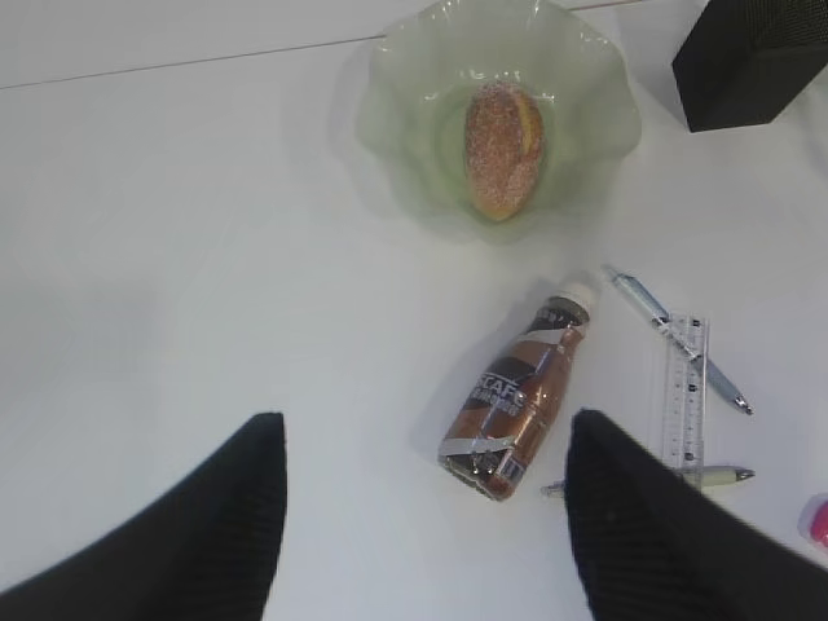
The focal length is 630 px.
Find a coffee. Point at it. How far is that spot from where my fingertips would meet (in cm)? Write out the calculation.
Where the fingertips would meet: pixel (427, 457), depth ≈ 12.0 cm
Coffee: pixel (518, 395), depth ≈ 42.8 cm
Ahead = object depth - fingertip depth = 42.8 - 12.0 = 30.8 cm
Right of the fingertips ≈ 6.7 cm
Down from the fingertips ≈ 3.9 cm
Distance = sqrt(ahead^2 + right^2 + down^2) = sqrt(30.8^2 + 6.7^2 + 3.9^2) = 31.8 cm
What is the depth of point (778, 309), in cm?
50.1
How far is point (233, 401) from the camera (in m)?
0.484
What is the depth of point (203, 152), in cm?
54.8
